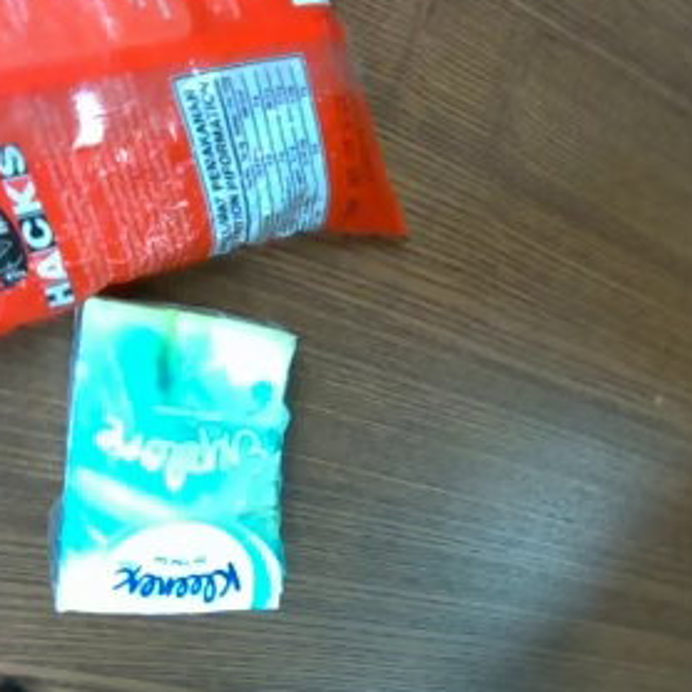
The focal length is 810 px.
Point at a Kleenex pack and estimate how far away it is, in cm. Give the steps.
Position in the image: (177, 456)
Edge pixels: (167, 612), (183, 309)
Apparent span = √((183 - 167)² + (612 - 309)²) = 303 px
Physical span ≈ 7.1 cm
Depth = focal length · physical span / apparent span = 810 · 7.1 / 303 = 19.0 cm
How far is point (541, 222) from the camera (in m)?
0.26
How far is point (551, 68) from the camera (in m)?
0.26
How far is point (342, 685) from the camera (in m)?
0.25
